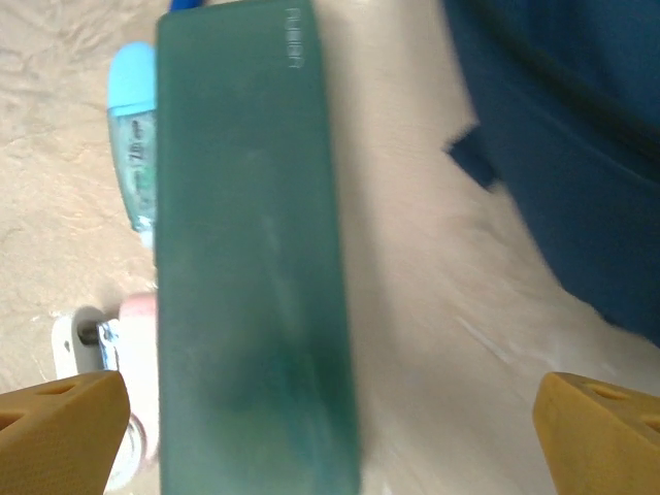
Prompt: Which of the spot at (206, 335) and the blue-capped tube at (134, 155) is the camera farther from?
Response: blue-capped tube at (134, 155)

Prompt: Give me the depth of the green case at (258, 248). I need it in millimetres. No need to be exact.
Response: 149

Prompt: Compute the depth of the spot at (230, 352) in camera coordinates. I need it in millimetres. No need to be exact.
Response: 142

